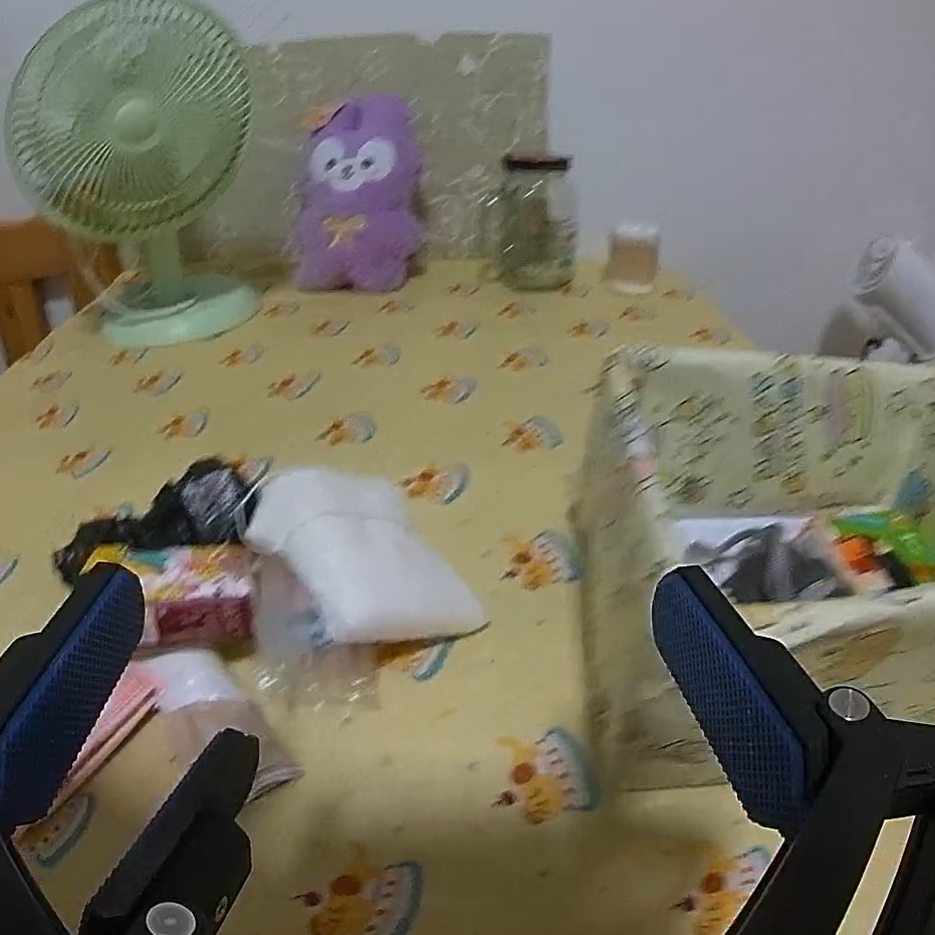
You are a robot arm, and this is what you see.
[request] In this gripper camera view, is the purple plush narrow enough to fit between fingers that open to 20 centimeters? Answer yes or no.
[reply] yes
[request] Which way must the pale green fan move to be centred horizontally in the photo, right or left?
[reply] right
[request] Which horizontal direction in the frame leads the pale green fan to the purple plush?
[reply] right
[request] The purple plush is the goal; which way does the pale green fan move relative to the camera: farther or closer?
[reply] farther
